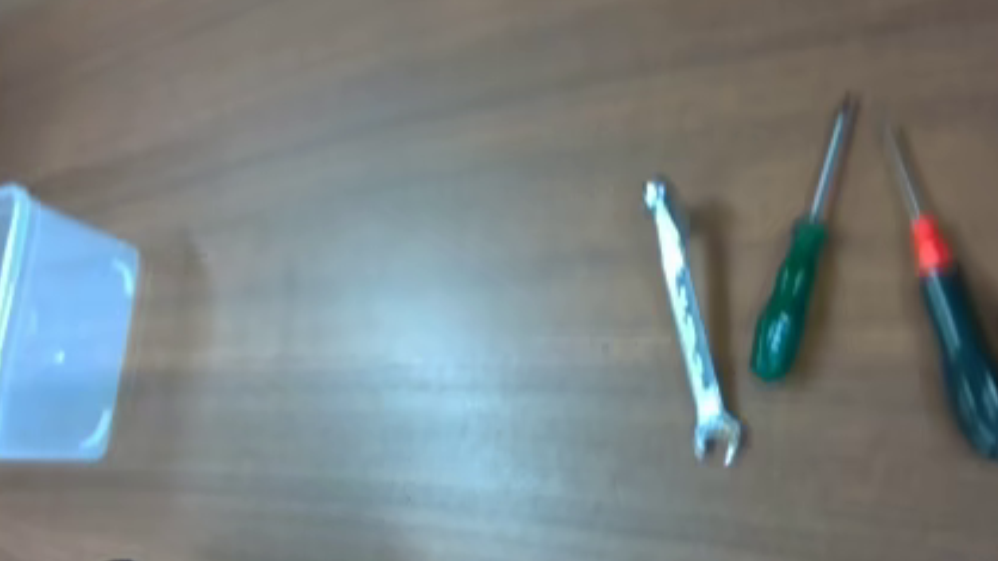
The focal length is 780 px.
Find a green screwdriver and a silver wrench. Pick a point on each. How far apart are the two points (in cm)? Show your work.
Green screwdriver: pixel (784, 316), depth ≈ 32.5 cm
Silver wrench: pixel (719, 428), depth ≈ 33.8 cm
Offset in the image plane ≈ 5.4 cm
Depth offset = 33.8 - 32.5 = 1.3 cm
Straight-line distance = √(offset in the image plane² + depth offset²) = √(5.4² + 1.3²) = 5.6 cm
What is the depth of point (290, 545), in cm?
44.3
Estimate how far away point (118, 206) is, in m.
0.617
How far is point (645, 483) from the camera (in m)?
0.354
